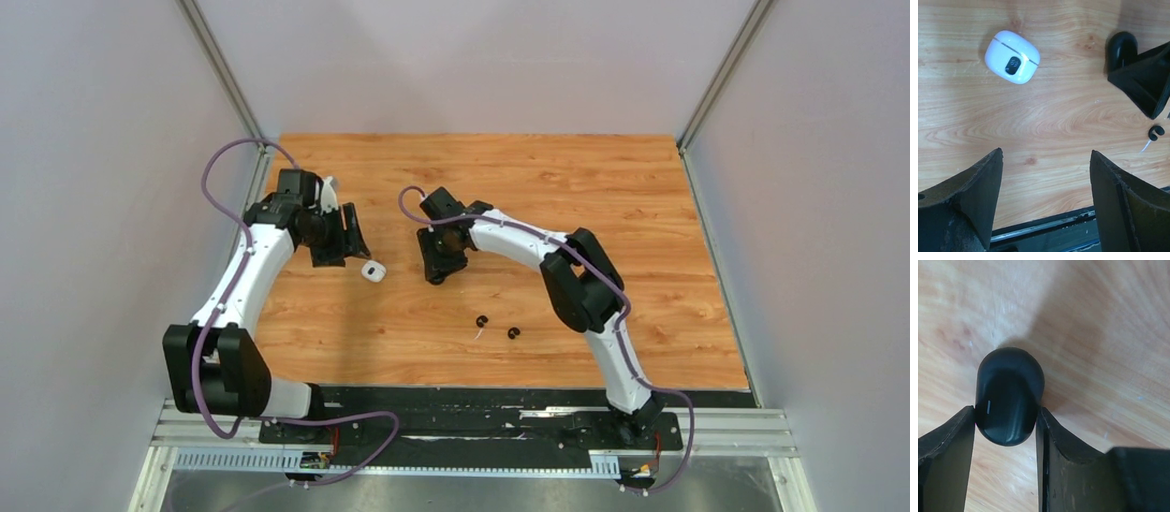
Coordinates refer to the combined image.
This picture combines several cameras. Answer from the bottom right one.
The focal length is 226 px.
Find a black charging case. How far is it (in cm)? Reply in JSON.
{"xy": [1009, 383], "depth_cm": 12.0}
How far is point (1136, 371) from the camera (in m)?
0.121
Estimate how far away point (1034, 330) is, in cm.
12.6
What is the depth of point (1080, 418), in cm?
14.5
